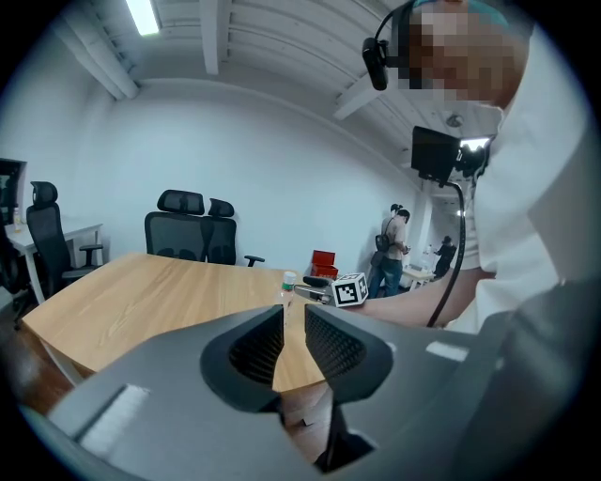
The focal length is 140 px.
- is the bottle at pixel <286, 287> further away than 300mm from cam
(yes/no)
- Yes
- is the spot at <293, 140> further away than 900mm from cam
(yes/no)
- Yes
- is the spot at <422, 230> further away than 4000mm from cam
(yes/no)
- No
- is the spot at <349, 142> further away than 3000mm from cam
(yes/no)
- No
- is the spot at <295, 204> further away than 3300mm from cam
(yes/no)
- No
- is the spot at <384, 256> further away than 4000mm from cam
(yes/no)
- No
